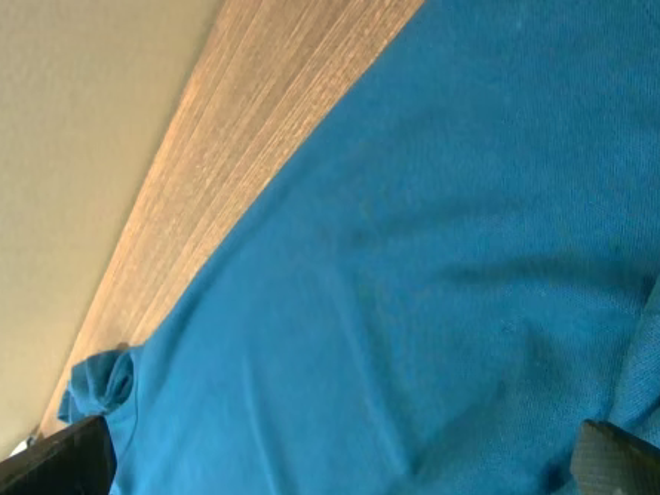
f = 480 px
Q1. Please say if the blue cloth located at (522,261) is on the left or right of the tool.
[a] right [b] left
A1. [a]

Q2. Would a 7 centimeters advance of the TCP along its approach vector fall short of the blue cloth?
[a] Yes [b] No
A2. [a]

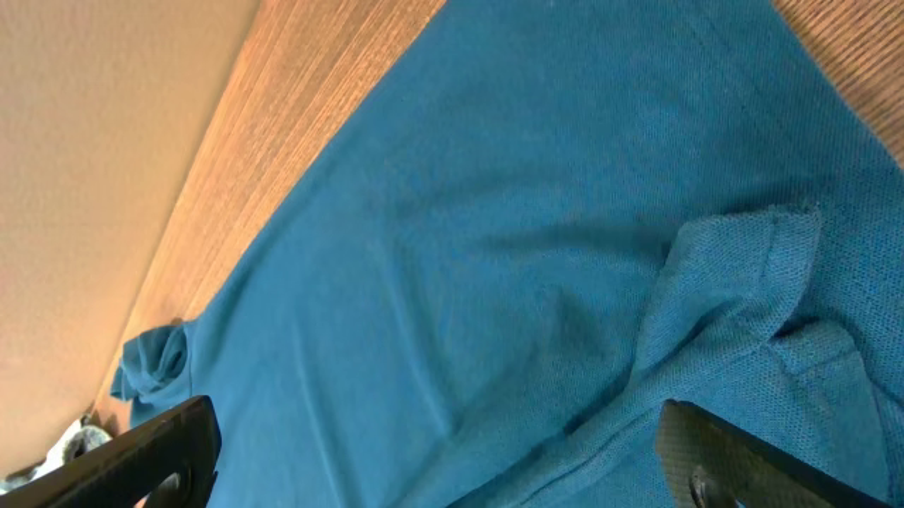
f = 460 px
Q3. Please say if the blue cloth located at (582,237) is on the left or right of the tool.
[a] right [b] left
A3. [a]

Q4. Would a 20 centimeters advance of the TCP along its approach vector fall short of the blue cloth?
[a] Yes [b] No
A4. [b]

